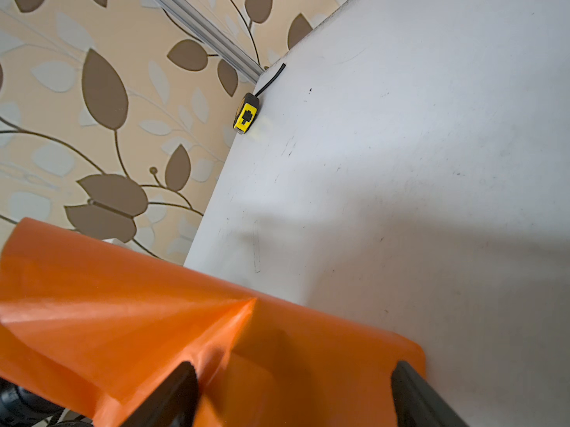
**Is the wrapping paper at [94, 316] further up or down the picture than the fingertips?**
Up

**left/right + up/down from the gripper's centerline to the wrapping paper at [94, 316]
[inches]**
Left: 3 inches and up: 1 inch

